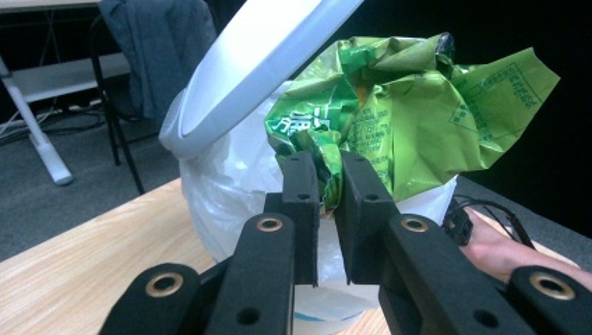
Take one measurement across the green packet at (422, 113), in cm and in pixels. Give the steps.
True span ≈ 10.0 cm
Edges: (267, 132), (545, 98)
Span in pixels = √((545 − 267)² + (132 − 98)²) = 280 px
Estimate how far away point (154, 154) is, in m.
1.607
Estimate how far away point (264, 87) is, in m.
0.143
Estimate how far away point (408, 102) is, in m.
0.123
